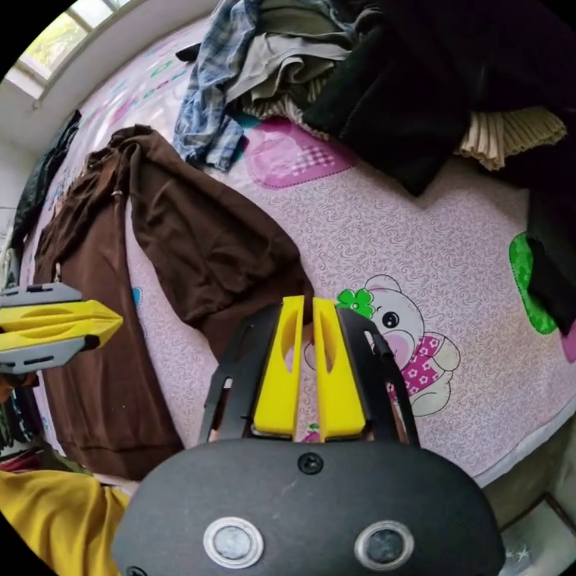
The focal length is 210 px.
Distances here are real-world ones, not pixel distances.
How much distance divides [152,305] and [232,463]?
0.268 m

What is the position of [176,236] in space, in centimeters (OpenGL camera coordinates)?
(-14.6, 6.7, -25.3)

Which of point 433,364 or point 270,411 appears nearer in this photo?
point 270,411

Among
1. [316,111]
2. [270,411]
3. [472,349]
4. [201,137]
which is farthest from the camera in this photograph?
[201,137]

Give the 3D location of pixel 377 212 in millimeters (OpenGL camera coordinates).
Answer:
(96, 83, -209)

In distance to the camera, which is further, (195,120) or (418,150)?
(195,120)

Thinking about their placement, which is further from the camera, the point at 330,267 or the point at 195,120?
the point at 195,120

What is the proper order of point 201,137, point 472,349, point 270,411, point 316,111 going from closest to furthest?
1. point 270,411
2. point 472,349
3. point 316,111
4. point 201,137

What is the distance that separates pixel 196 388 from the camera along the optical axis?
219 millimetres

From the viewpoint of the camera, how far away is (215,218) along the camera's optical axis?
23.3 centimetres

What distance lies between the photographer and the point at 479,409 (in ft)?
0.476

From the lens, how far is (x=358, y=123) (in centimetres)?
17.5

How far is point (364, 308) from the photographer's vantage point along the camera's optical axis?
0.647 feet

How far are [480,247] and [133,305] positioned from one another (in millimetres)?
447

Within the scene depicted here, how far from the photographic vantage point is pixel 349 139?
7.27 inches

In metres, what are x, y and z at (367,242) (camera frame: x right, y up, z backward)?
(0.081, 0.048, -0.207)

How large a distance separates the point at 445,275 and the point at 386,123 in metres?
0.173

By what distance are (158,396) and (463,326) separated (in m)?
0.371

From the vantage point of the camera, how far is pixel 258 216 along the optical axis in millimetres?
215

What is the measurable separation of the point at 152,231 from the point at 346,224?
0.848ft

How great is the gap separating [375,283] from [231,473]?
0.196 meters

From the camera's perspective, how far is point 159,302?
0.249 meters

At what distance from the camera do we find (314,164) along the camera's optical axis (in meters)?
0.233
